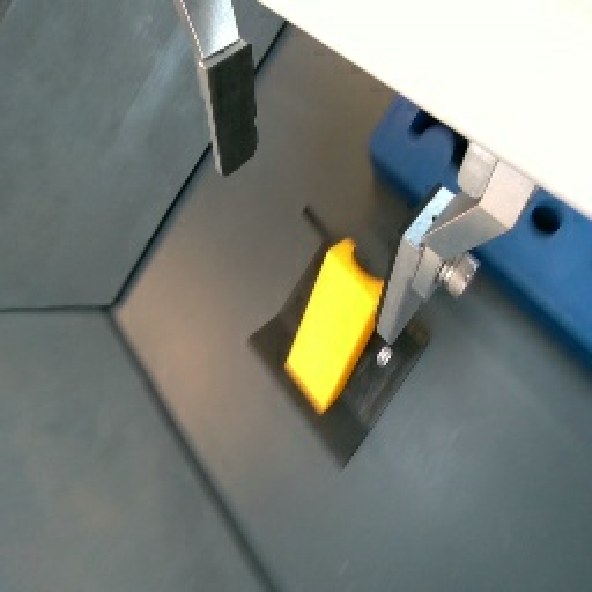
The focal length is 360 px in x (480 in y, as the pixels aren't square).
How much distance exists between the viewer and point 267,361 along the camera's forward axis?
325 mm

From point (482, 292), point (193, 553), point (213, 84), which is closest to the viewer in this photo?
point (213, 84)

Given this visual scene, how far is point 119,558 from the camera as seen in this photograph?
317 mm

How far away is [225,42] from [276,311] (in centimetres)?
24.9

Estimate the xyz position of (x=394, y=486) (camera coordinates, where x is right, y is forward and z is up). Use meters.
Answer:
(0.091, 0.311, -0.124)

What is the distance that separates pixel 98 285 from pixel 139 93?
172 mm

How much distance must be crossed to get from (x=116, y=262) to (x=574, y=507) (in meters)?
0.47

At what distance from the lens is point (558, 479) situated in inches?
10.72

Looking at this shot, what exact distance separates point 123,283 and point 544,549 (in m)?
0.46

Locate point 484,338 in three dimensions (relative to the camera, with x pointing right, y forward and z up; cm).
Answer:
(16.4, 30.0, -2.7)

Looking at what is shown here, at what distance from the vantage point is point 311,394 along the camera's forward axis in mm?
312

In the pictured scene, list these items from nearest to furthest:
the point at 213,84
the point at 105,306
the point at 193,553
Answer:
the point at 213,84
the point at 193,553
the point at 105,306

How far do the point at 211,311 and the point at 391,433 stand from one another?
0.678ft

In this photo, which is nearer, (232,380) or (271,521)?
(271,521)

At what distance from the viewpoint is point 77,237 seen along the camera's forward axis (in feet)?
1.33

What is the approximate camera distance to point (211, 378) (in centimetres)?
38.4

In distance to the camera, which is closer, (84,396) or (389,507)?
(389,507)

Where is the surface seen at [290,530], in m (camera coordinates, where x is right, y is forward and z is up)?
(0.001, 0.338, -0.166)

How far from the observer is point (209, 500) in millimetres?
357

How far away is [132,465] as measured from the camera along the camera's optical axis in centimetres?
35.8

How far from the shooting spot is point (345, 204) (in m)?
0.35

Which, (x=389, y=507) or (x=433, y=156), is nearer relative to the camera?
(x=433, y=156)

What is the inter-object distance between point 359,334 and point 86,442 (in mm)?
287
